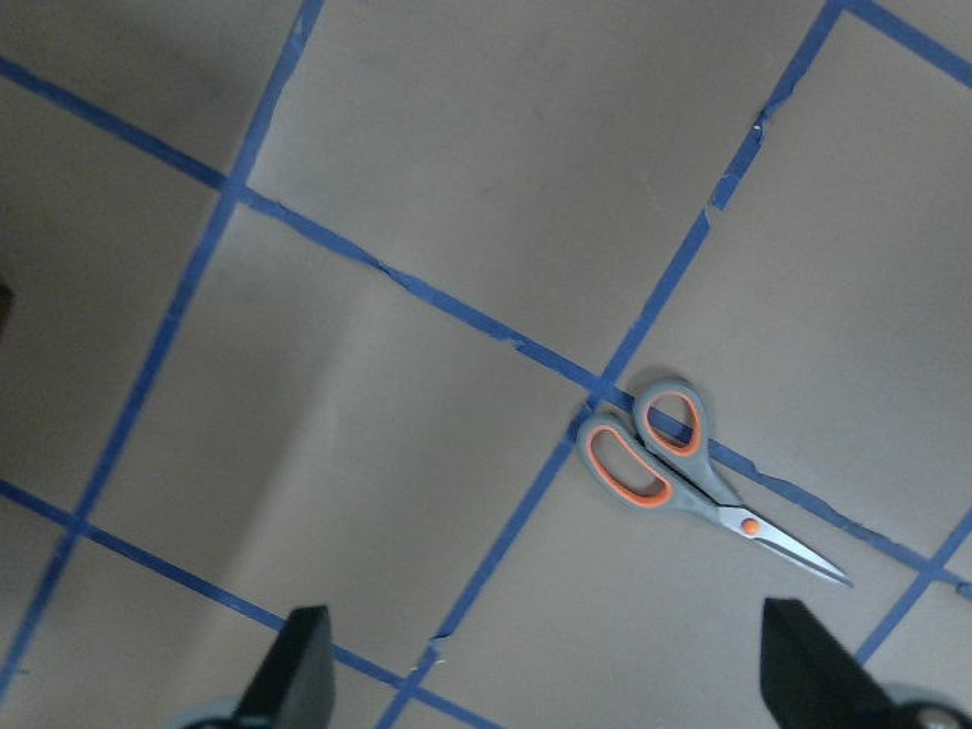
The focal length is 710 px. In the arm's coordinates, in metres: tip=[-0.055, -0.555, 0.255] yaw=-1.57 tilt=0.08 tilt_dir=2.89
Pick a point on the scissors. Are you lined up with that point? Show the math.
Scissors: pixel (690, 485)
Going straight down, the gripper lands at: (518, 380)
Offset right in the image: about 0.101 m
Offset up in the image: about -0.065 m
Image right, in the arm's axes = (cos(yaw), sin(yaw)) = (cos(-1.57), sin(-1.57)) = (0.001, -1.000)
Image up, in the arm's axes = (-sin(yaw), cos(yaw)) = (1.000, 0.001)
Move = offset right * image right + offset up * image up = 0.101 * (0.001, -1.000) + (-0.065) * (1.000, 0.001) = (-0.065, -0.101) m
Target = tip + move = (-0.055, -0.555) + (-0.065, -0.101) = (-0.120, -0.656) m
Length of the move = sqrt((-0.065)^2 + (-0.101)^2) = 0.120 m
Lined up (within 0.02 m)? 0.120 >= 0.02, so no
